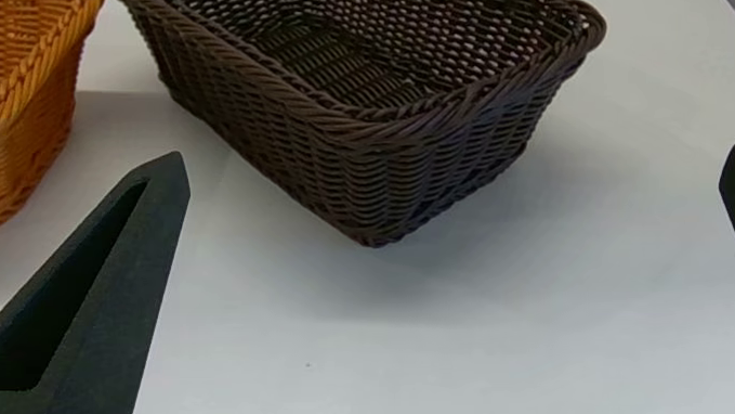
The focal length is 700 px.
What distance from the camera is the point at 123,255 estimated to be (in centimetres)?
9.6

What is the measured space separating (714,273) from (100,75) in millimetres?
439

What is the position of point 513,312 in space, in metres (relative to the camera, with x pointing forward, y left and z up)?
(0.329, -0.069, -0.050)

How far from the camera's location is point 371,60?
518mm

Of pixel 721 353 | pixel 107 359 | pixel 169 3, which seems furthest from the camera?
pixel 169 3

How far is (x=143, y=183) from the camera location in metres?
0.110

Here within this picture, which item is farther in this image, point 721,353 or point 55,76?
point 55,76

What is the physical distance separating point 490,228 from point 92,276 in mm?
301

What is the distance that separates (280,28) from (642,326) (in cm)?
36.5

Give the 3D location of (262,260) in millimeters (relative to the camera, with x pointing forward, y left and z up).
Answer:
(363, 54, -28)

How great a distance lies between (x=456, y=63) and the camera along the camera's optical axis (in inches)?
18.43

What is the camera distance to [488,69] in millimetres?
448

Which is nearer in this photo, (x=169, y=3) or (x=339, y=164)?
(x=339, y=164)

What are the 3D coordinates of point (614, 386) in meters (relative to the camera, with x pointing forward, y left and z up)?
(0.294, -0.105, -0.076)

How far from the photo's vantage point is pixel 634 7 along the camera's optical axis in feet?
2.019

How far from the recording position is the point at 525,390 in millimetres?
293

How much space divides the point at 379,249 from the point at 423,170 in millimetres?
53

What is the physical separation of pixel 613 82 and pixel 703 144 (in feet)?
0.298

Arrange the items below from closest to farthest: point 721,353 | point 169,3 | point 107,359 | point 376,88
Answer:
point 107,359 → point 721,353 → point 169,3 → point 376,88

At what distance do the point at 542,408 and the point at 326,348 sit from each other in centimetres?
9.7

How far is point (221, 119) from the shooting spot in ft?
1.390

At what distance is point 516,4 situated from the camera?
0.419 metres

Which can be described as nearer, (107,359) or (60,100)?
(107,359)
